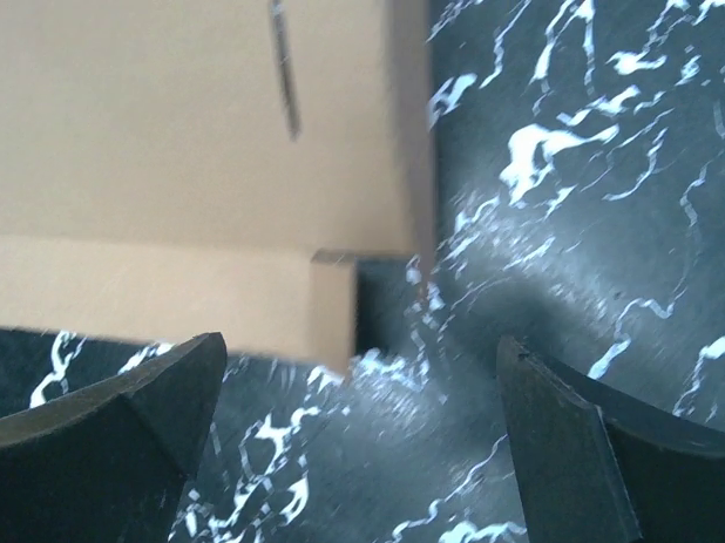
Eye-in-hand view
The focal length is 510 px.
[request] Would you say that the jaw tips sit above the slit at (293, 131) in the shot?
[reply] no
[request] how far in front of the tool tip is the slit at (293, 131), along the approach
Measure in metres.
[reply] 0.131
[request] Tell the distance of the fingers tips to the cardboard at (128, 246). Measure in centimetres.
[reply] 21.7
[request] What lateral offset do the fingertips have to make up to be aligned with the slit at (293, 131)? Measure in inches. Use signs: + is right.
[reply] -1.3
